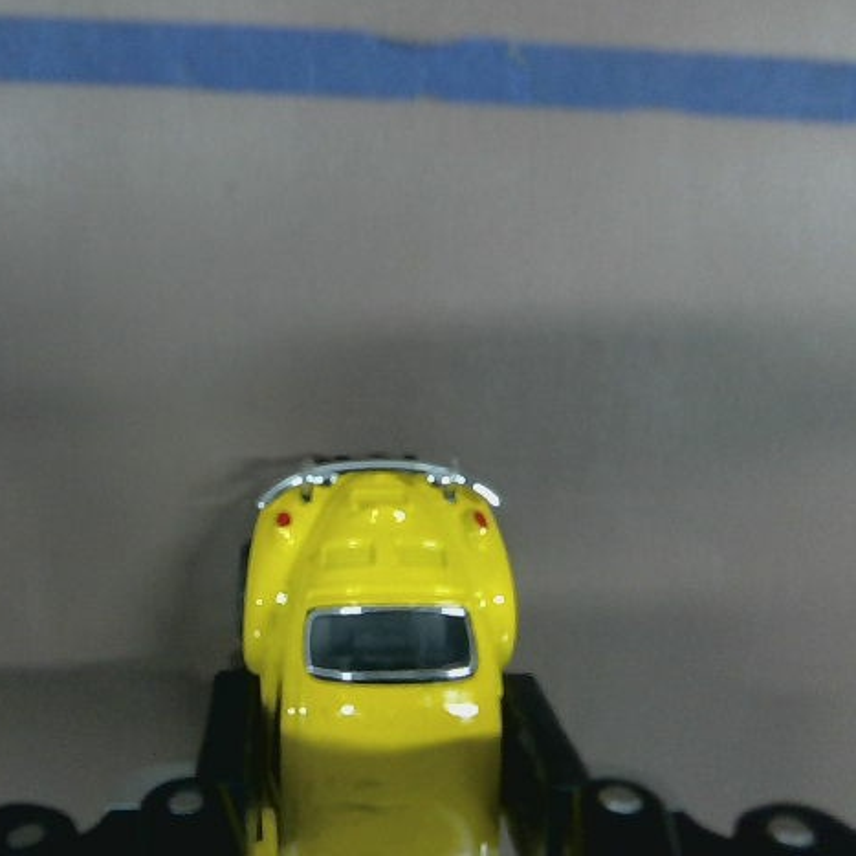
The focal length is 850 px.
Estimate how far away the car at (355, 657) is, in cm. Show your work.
True size ≈ 4.3 cm
Edge pixels: (242, 657), (510, 657)
Size in the image = 510 − 242 = 268 px
Depth = focal length × true size / size in the image = 850 × 4.3 / 268 = 13.6 cm
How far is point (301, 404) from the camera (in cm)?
15.6
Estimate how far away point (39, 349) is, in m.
0.152
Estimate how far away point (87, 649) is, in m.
0.165
